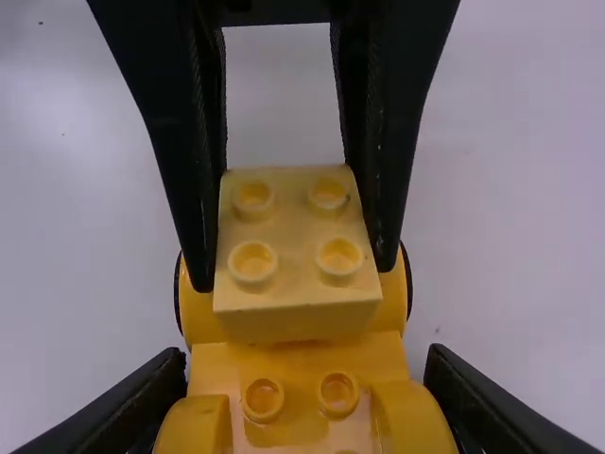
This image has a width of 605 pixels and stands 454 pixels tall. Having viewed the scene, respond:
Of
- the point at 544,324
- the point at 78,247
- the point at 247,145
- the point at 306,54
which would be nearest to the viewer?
the point at 544,324

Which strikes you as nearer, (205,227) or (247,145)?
(205,227)

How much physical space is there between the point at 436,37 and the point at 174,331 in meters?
0.10

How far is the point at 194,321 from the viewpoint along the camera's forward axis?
8.8 cm

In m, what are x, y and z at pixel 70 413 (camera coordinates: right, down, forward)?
(-0.063, 0.049, 0.099)

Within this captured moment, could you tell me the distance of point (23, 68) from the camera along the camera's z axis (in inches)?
8.35

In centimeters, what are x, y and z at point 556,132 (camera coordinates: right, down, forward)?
(11.7, -4.6, 17.0)

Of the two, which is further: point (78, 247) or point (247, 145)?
point (247, 145)

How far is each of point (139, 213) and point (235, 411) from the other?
3.63 inches

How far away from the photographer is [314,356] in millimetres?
86

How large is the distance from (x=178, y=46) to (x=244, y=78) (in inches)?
5.99

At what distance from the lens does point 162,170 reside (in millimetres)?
68

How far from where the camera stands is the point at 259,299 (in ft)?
0.24

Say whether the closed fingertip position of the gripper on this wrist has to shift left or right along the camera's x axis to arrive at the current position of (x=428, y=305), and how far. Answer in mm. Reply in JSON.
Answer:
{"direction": "right", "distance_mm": 39}

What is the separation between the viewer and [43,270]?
12.7 cm

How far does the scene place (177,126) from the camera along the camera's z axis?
64 millimetres

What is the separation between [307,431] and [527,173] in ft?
0.45

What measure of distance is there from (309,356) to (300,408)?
0.037 feet

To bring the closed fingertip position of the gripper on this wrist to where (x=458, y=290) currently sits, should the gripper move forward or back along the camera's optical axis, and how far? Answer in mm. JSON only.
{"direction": "forward", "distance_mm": 25}

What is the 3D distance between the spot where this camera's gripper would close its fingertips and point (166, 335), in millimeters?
46

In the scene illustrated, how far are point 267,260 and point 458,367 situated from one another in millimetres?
46

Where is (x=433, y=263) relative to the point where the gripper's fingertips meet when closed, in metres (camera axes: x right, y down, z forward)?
(0.044, -0.024, 0.032)

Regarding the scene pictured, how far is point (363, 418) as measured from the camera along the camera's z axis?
0.08 meters

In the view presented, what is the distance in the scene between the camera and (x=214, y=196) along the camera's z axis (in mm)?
81

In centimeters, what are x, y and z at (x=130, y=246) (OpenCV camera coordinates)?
(-6.2, 0.5, 13.3)

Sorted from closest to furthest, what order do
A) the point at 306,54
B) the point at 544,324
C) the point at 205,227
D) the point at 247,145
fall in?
the point at 205,227 → the point at 544,324 → the point at 247,145 → the point at 306,54

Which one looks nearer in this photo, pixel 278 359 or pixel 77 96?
pixel 278 359
